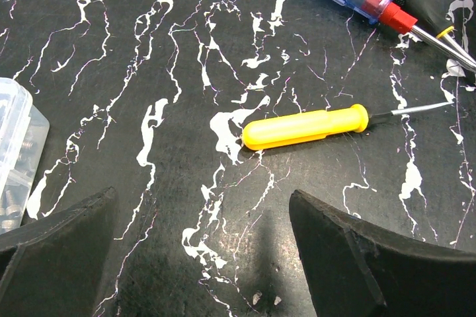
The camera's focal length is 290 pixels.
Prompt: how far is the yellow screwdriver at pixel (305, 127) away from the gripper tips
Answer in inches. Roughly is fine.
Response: 3 inches

